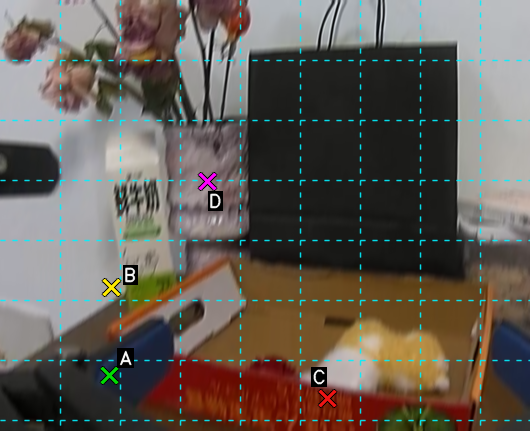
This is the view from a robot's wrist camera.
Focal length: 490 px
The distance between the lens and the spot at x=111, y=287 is 89.5 cm.
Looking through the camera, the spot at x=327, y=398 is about 33.9 cm away.
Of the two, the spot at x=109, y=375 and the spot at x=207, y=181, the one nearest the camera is the spot at x=109, y=375.
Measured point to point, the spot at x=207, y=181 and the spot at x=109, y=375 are 51.7 cm apart.
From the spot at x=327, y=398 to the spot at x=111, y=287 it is 65.1 cm.
